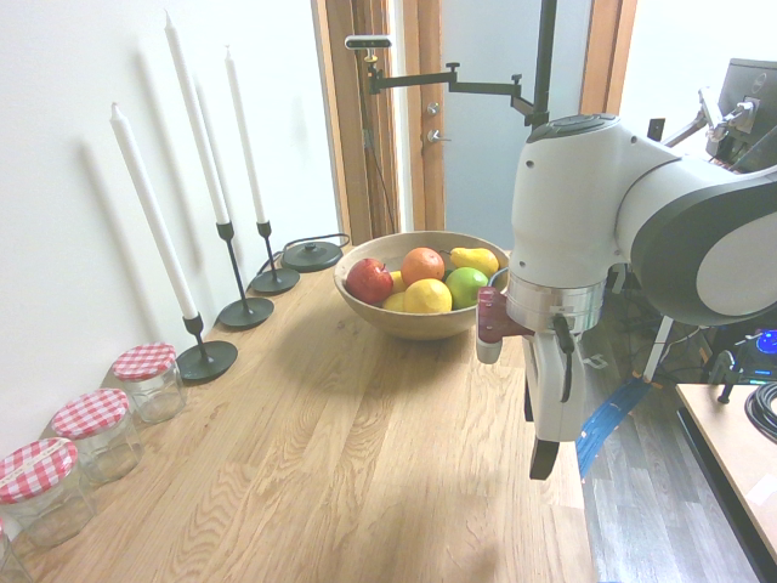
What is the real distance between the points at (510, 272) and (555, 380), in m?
0.106
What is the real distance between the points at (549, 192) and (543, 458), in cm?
26.6
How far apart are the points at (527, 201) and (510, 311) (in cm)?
11.0
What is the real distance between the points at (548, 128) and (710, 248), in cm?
15.3
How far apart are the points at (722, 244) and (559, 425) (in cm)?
18.6
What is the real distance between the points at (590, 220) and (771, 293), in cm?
12.5
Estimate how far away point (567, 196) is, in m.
0.367
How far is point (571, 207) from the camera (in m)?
0.369
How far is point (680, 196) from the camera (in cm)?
32.2
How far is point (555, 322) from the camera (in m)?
0.414
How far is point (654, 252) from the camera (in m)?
0.317
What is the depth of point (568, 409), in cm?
38.9
